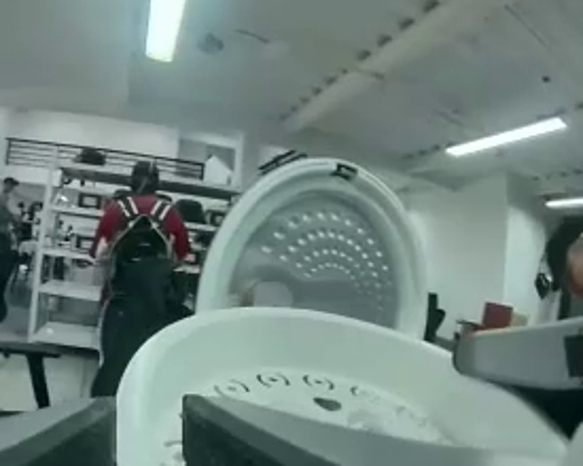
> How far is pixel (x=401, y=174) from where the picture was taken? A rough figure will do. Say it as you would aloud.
four hundred ninety-three centimetres
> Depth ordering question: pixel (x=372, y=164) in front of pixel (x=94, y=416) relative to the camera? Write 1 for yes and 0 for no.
0
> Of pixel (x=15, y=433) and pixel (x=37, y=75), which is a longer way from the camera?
pixel (x=37, y=75)
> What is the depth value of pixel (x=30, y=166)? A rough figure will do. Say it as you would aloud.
two hundred ninety-nine centimetres
